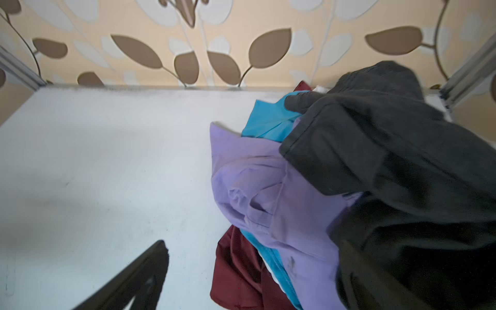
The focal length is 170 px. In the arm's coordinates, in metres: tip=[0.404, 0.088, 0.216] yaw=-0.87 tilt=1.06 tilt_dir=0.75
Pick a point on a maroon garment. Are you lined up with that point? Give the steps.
Maroon garment: pixel (245, 287)
Going straight down, the gripper lands at: (261, 265)
Error right in the image ≈ -0.022 m
Error up in the image ≈ -0.023 m
Image right, in the arm's axes = (cos(yaw), sin(yaw)) = (cos(-0.87), sin(-0.87)) = (0.645, -0.764)
Image up, in the arm's axes = (-sin(yaw), cos(yaw)) = (0.764, 0.645)
Move = error right × image right + error up × image up = -0.022 × (0.645, -0.764) + (-0.023) × (0.764, 0.645) = (-0.032, 0.002) m
New position = tip + move = (0.404, 0.088) + (-0.032, 0.002) = (0.372, 0.090) m
Distance to move = √((-0.032)² + 0.002²) = 0.032 m
Lined up (within 0.02 m)? 0.032 ≥ 0.02, so no
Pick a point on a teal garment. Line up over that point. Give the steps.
Teal garment: pixel (269, 253)
Going straight down, the gripper lands at: (261, 265)
Error right in the image ≈ 0.011 m
Error up in the image ≈ 0.013 m
Image right, in the arm's axes = (cos(yaw), sin(yaw)) = (cos(-0.87), sin(-0.87)) = (0.645, -0.764)
Image up, in the arm's axes = (-sin(yaw), cos(yaw)) = (0.764, 0.645)
Move = error right × image right + error up × image up = 0.011 × (0.645, -0.764) + 0.013 × (0.764, 0.645) = (0.017, 0.000) m
New position = tip + move = (0.404, 0.088) + (0.017, 0.000) = (0.421, 0.088) m
Distance to move = √(0.017² + 0.000²) = 0.017 m
Lined up already (within 0.02 m)? 0.017 < 0.02, so yes
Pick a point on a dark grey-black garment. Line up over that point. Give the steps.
Dark grey-black garment: pixel (372, 141)
Going straight down, the gripper lands at: (261, 265)
Error right in the image ≈ 0.109 m
Error up in the image ≈ 0.084 m
Image right, in the arm's axes = (cos(yaw), sin(yaw)) = (cos(-0.87), sin(-0.87)) = (0.645, -0.764)
Image up, in the arm's axes = (-sin(yaw), cos(yaw)) = (0.764, 0.645)
Move = error right × image right + error up × image up = 0.109 × (0.645, -0.764) + 0.084 × (0.764, 0.645) = (0.134, -0.029) m
New position = tip + move = (0.404, 0.088) + (0.134, -0.029) = (0.538, 0.059) m
Distance to move = √(0.134² + (-0.029)²) = 0.137 m
Lined up already (within 0.02 m)? 0.137 ≥ 0.02, so no
